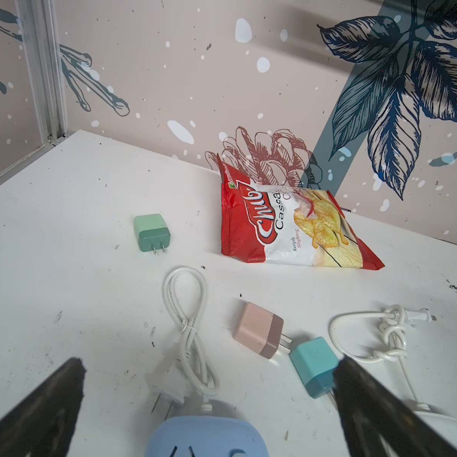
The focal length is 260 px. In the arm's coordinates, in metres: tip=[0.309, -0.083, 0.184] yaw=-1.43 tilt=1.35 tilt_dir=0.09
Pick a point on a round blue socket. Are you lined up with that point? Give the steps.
Round blue socket: at (205, 437)
Going straight down, the gripper lands: below the image
Offset right in the image: about 0.035 m
Offset up in the image: about 0.015 m
Image right, in the arm's axes = (cos(yaw), sin(yaw)) = (cos(-1.43), sin(-1.43)) = (0.140, -0.990)
Image up, in the arm's axes = (-sin(yaw), cos(yaw)) = (0.990, 0.140)
Move = offset right * image right + offset up * image up = 0.035 * (0.140, -0.990) + 0.015 * (0.990, 0.140) = (0.020, -0.033) m
Goal = tip + move = (0.309, -0.083) + (0.020, -0.033) = (0.329, -0.116) m
Distance to move = sqrt(0.020^2 + (-0.033)^2) = 0.039 m
Lined up (within 0.02 m)? 0.039 >= 0.02, so no
